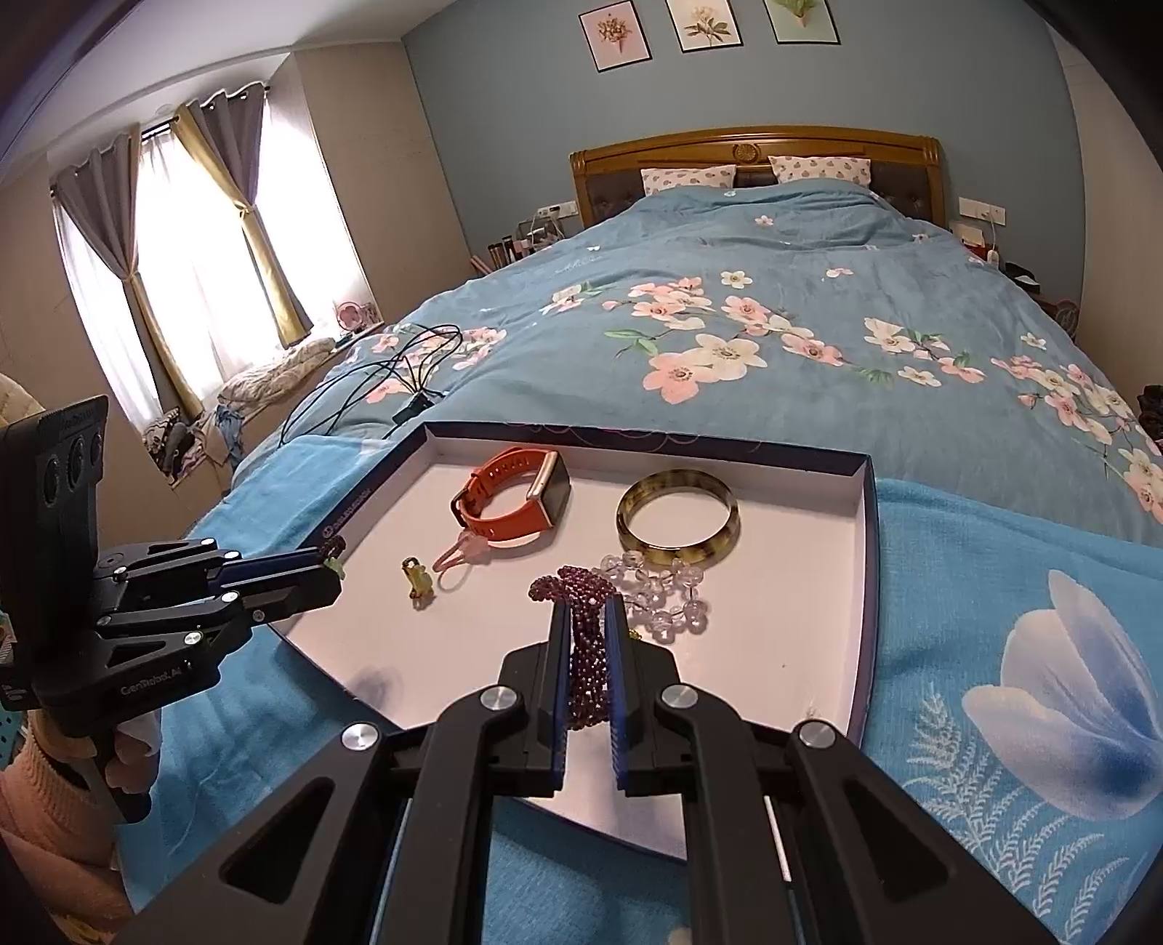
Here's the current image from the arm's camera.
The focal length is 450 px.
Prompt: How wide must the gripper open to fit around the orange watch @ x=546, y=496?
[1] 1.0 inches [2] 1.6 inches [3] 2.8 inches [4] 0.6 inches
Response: [3]

